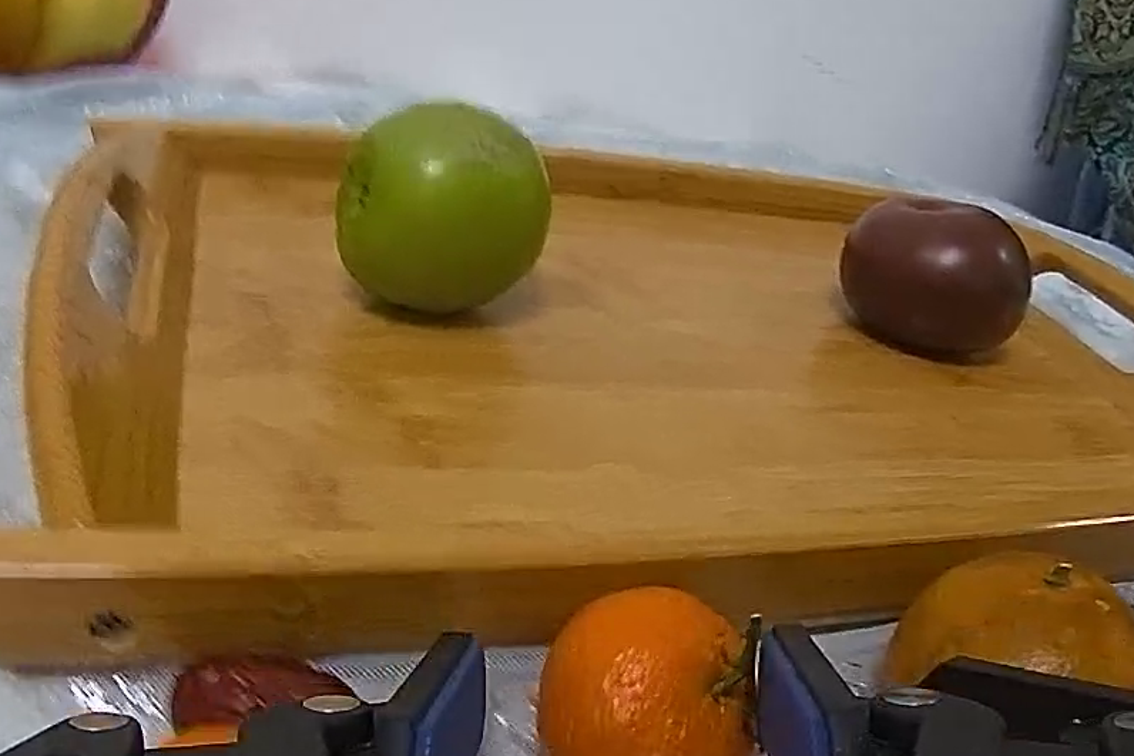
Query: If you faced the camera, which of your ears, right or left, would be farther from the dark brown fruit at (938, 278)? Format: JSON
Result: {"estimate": "right"}
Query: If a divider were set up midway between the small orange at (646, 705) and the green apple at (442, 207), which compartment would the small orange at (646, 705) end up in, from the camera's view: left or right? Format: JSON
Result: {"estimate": "right"}
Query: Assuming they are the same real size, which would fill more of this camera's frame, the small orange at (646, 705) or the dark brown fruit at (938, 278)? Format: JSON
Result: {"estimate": "the small orange"}
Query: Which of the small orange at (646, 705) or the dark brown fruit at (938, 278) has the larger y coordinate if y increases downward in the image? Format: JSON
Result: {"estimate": "the small orange"}
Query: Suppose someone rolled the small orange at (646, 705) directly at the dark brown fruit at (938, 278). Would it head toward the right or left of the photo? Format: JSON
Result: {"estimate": "right"}
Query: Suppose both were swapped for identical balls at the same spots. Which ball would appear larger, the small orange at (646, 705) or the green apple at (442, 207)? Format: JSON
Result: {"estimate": "the small orange"}
